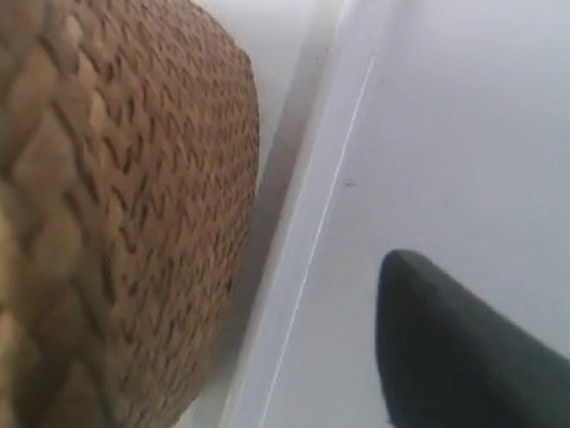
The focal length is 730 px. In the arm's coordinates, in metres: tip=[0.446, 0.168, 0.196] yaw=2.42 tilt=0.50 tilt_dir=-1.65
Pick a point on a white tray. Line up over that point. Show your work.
White tray: pixel (480, 136)
Where the gripper would land: (313, 232)
Error right in the picture ≈ 0.061 m
Error up in the picture ≈ 0.039 m
Picture right, in the arm's axes = (cos(yaw), sin(yaw)) = (cos(2.42), sin(2.42)) = (-0.751, 0.661)
Picture up, in the arm's axes = (-sin(yaw), cos(yaw)) = (-0.661, -0.751)
Move = error right × picture right + error up × picture up = 0.061 × (-0.751, 0.661) + 0.039 × (-0.661, -0.751) = (-0.072, 0.011) m
New position = tip + move = (0.446, 0.168) + (-0.072, 0.011) = (0.374, 0.179) m
Length of the move = √((-0.072)² + 0.011²) = 0.073 m
Lined up before the move (within 0.02 m)? 0.073 ≥ 0.02, so no
